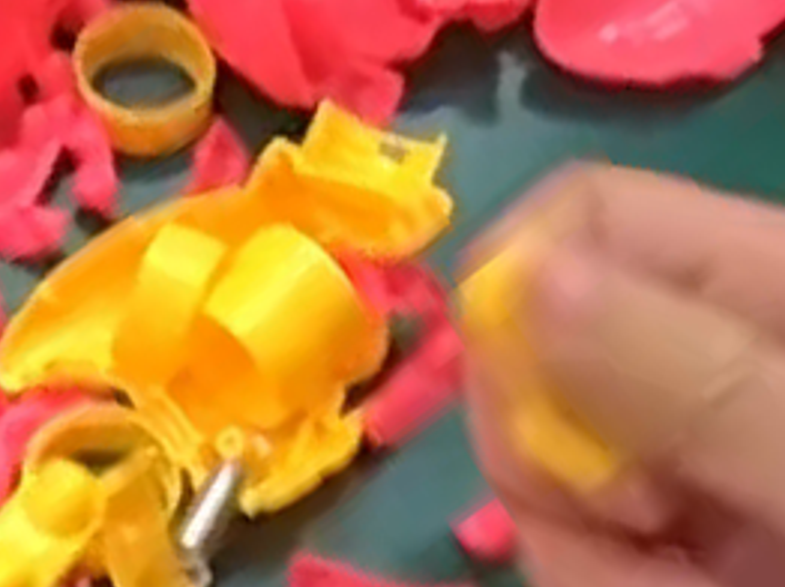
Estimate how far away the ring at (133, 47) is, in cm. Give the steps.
Edges: (144, 2), (144, 157)
Real span ≈ 2.8 cm
Span in the image = 157 − 2 = 155 px
Focal length ≈ 2120 px
Distance = focal length × real span ÷ span in the image = 2120 × 2.8 ÷ 155 = 38.3 cm
